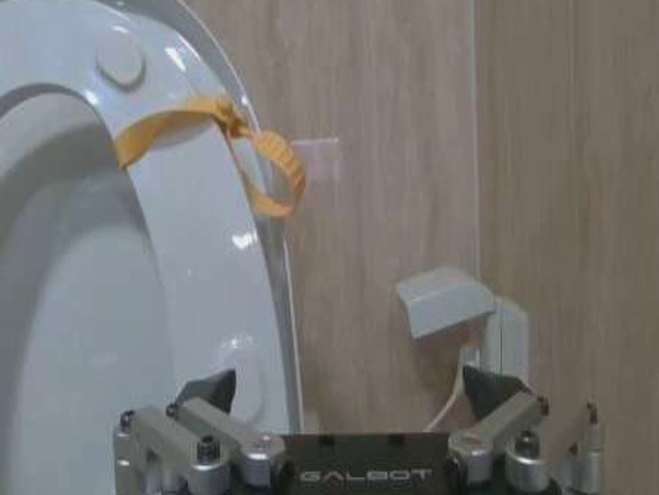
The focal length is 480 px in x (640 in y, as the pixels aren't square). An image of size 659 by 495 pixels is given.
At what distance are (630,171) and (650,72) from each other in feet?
0.21

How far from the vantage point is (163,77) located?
1.203ft

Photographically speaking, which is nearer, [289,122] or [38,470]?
[38,470]

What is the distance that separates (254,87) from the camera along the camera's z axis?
2.267ft

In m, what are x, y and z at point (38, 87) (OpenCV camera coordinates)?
(-0.226, -0.093, 0.364)

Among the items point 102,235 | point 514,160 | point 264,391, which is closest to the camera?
point 264,391

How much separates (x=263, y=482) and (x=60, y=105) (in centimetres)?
33.6

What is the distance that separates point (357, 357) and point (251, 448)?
0.55 meters

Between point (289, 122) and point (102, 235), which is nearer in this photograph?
point (102, 235)

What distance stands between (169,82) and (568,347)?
0.45 meters

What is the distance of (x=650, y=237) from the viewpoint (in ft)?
1.25

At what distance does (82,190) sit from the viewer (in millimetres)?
426

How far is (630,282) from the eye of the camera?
0.41 metres

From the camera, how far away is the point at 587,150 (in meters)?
0.46

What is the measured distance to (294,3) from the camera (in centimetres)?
69.4

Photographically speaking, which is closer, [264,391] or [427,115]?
[264,391]

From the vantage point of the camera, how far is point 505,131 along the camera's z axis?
0.64m

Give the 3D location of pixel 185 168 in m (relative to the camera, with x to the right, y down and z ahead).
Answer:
(-0.109, -0.045, 0.357)

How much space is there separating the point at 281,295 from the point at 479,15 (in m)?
0.53

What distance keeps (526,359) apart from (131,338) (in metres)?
0.44

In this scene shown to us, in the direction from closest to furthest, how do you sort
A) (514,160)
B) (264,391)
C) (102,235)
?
1. (264,391)
2. (102,235)
3. (514,160)

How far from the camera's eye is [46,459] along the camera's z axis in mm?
419

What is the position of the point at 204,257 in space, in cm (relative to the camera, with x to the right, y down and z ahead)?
(-9.2, 0.5, 34.9)
